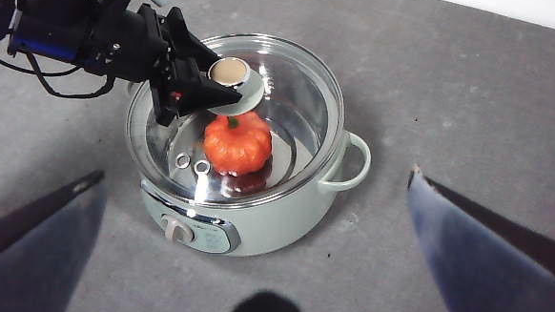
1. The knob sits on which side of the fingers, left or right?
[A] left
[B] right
A
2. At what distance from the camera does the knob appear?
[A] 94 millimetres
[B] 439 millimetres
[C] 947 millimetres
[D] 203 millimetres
B
